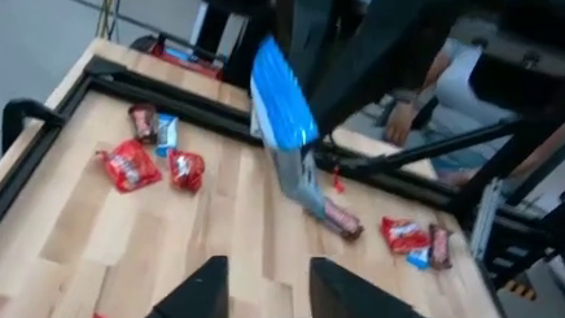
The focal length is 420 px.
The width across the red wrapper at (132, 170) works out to 6.8 cm.
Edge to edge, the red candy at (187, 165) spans 4.8 cm.
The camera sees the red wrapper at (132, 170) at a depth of 58.5 cm.
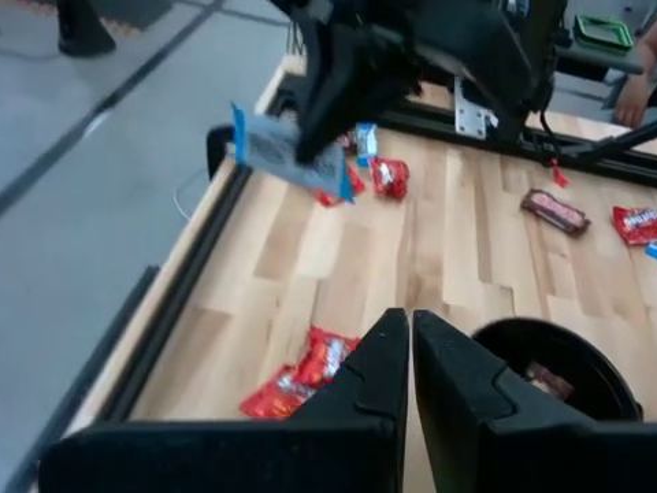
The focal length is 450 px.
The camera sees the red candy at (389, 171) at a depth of 62.7 cm.
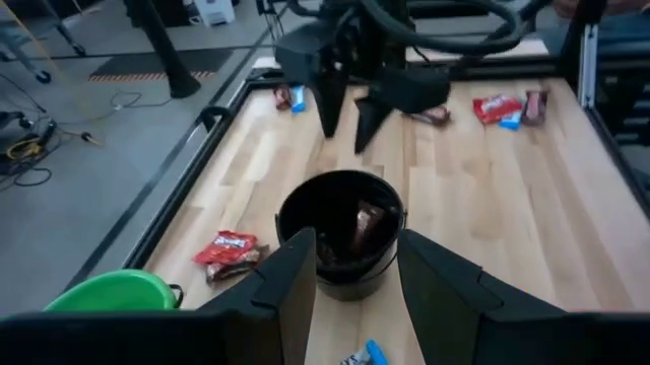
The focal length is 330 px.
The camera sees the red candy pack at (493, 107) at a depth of 64.2 cm.
